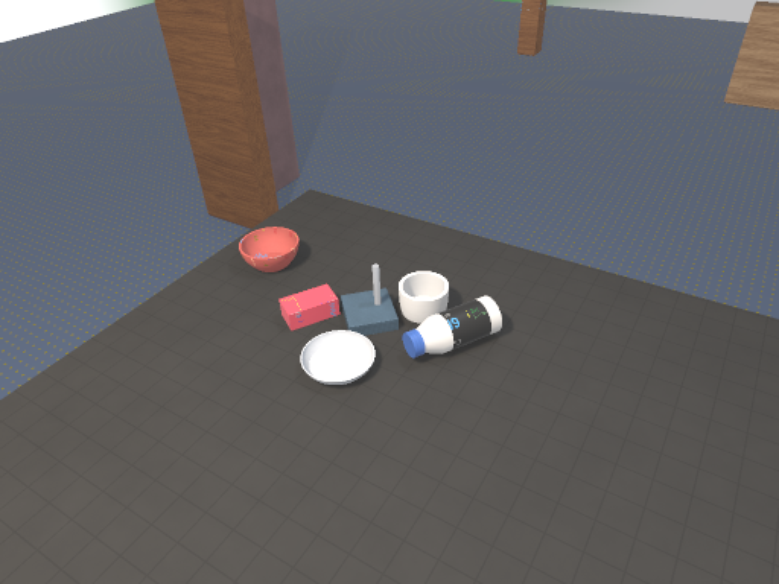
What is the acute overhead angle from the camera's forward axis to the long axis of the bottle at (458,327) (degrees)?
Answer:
64
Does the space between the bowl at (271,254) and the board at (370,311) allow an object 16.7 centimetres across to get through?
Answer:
no
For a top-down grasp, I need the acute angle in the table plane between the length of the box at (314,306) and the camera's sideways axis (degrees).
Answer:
27
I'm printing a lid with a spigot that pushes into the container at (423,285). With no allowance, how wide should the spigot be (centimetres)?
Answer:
5.3
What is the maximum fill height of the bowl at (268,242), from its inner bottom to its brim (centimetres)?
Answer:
3.2
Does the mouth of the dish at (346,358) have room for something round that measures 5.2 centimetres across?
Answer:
yes
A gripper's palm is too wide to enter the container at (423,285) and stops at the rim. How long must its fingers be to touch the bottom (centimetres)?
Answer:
3.4
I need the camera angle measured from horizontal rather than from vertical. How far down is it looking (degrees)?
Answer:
37
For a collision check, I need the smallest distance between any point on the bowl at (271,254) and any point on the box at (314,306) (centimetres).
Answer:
7.9
